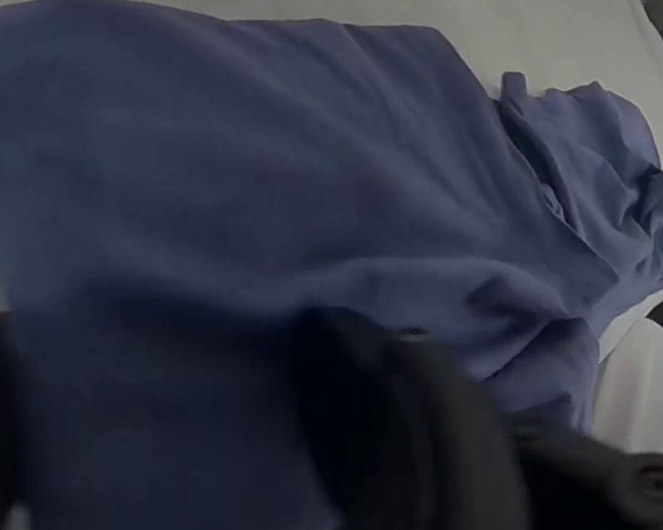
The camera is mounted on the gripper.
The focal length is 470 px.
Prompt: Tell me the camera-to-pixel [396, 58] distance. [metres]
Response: Around 0.204m.

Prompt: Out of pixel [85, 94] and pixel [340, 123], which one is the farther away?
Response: Pixel [340, 123].

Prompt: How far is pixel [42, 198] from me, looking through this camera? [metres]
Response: Around 0.098m.

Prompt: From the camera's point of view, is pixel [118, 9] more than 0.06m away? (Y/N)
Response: Y.

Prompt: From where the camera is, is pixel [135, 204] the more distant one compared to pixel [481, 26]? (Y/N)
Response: N.

